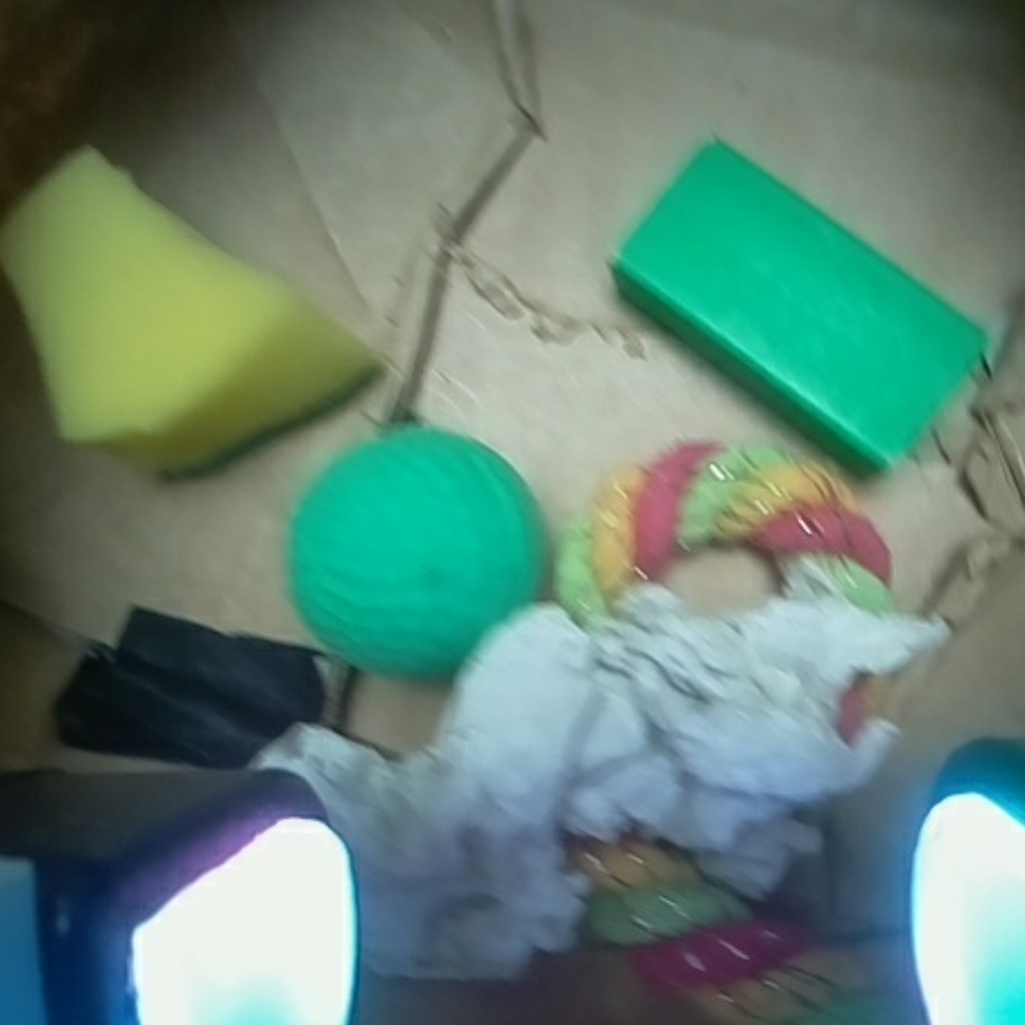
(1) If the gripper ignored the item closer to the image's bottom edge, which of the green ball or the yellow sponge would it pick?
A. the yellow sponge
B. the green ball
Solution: A
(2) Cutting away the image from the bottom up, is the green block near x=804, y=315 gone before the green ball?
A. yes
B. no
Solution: B
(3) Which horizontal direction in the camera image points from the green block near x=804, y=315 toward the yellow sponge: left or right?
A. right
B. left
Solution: B
